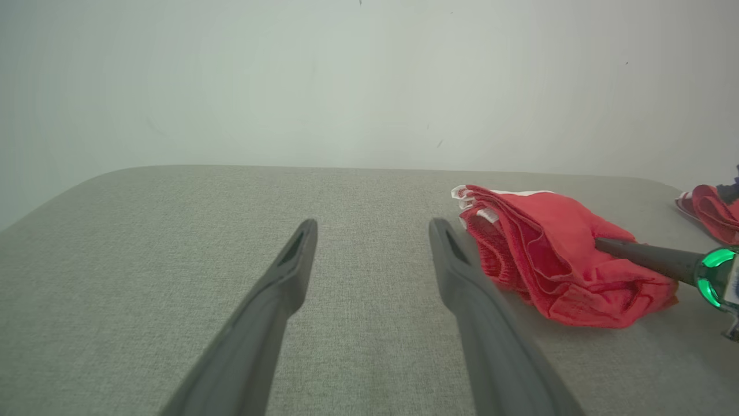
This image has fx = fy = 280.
Is the point at (171,67) further away from the camera than the garment @ (548,253)?
Answer: Yes.
Could you estimate how far the point at (588,159) is from the camera in inches? A rough figure will do.
Answer: ~26 in.
How far apart are the point at (660,195) and the point at (588,159) in real space, point to point in inches? A rough figure will do.
Answer: ~10 in.
Work out how far the garment @ (548,253) is from the point at (562,44). [inches] A rough figure will do.
Answer: ~22 in.
Where along the depth axis is the point at (660,195), counting from the camera in inches? A rough figure will do.
Answer: ~18 in.
is the camera less than 0.9 in away from the point at (244,360)
Answer: No.
